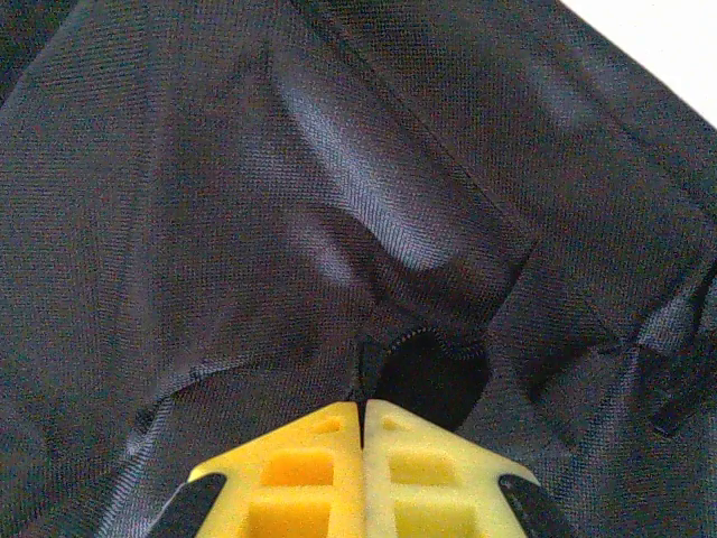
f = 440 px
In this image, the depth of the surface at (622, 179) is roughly 126mm.
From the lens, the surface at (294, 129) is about 130mm away.
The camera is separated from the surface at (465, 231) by 124mm.
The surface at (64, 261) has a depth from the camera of 132mm.
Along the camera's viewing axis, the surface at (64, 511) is 131mm out.
